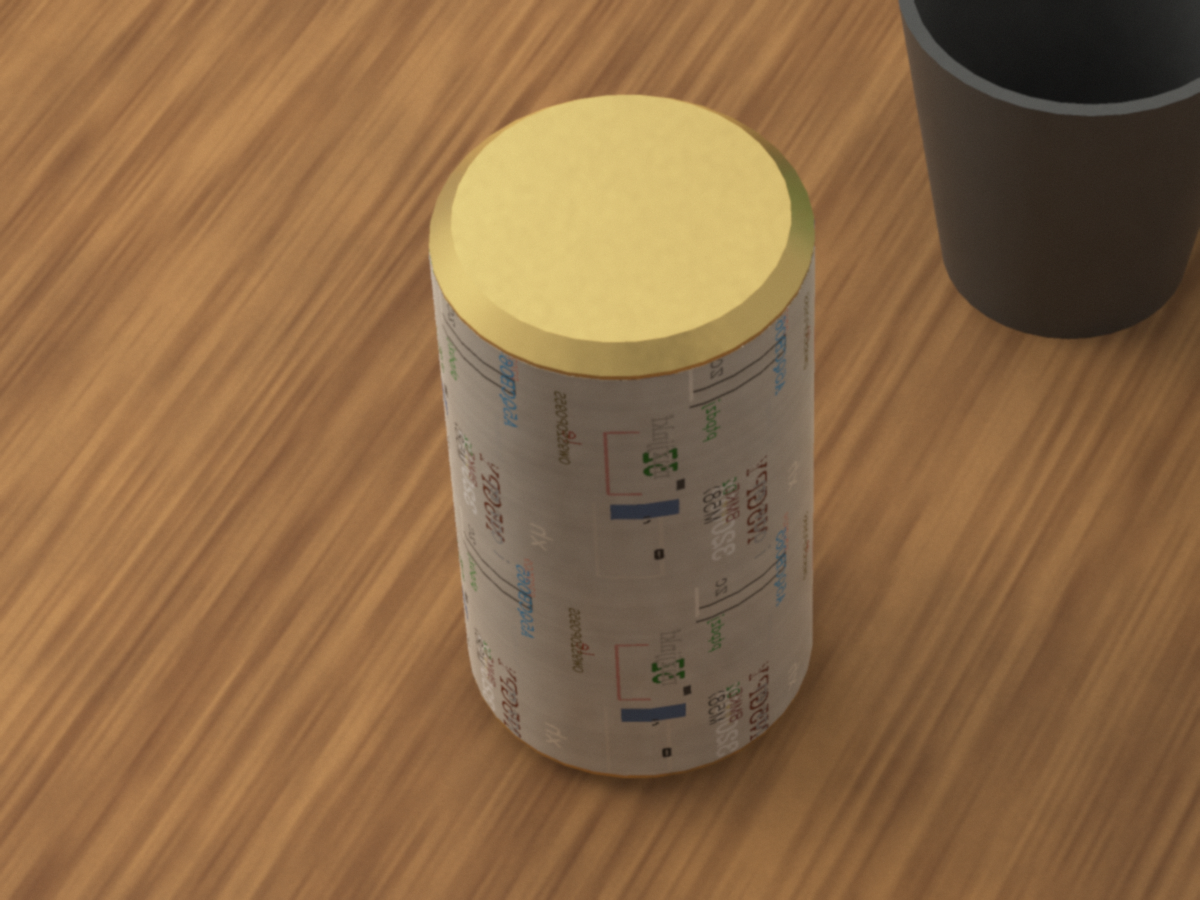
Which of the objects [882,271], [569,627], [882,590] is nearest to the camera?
[569,627]

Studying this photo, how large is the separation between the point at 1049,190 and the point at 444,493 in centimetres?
13.4

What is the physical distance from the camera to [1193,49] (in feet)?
2.707

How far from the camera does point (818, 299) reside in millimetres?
843

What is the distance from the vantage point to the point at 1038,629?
0.785m

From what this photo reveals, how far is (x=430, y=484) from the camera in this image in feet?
2.671

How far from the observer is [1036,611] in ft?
2.585

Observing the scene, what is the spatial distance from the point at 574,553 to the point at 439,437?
11.6 centimetres

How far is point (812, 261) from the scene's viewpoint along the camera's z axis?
0.692 meters

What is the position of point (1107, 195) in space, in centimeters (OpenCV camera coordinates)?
(9.9, -4.9, 79.1)

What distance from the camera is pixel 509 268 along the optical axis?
2.247 ft

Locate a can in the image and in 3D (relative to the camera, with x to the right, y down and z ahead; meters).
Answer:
[630,429], at (0.005, -0.003, 0.684)

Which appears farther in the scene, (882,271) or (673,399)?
(882,271)

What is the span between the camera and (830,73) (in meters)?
0.885

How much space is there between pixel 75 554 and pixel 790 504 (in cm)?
16.0

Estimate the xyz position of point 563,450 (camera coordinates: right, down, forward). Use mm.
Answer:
(-6, 0, 691)

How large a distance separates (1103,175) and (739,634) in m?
0.122

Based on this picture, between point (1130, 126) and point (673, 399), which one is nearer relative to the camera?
point (673, 399)
